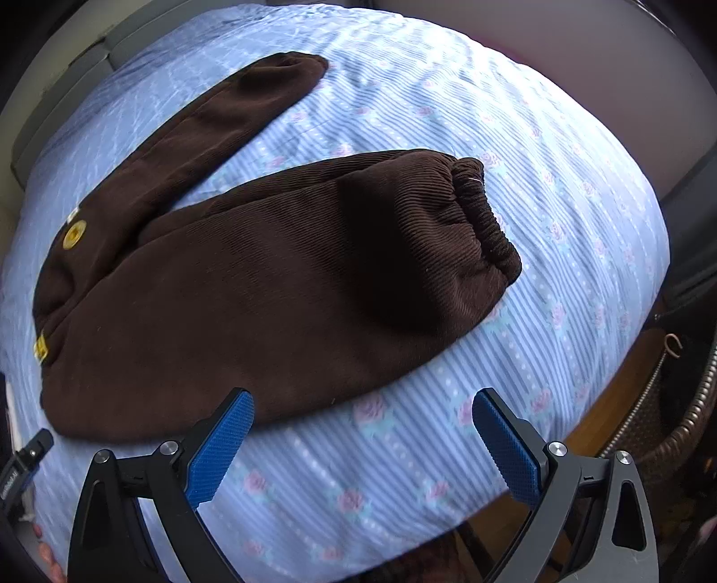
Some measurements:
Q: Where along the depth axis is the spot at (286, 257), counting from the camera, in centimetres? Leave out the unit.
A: 18.1
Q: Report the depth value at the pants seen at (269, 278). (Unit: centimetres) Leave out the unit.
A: 17.9
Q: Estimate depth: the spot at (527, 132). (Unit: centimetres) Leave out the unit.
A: 21.7
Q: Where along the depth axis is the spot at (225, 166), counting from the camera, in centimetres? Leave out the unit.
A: 22.4
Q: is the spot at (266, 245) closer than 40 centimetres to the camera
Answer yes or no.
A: Yes.
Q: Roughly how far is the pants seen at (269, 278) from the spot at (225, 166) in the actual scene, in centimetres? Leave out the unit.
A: 14.9
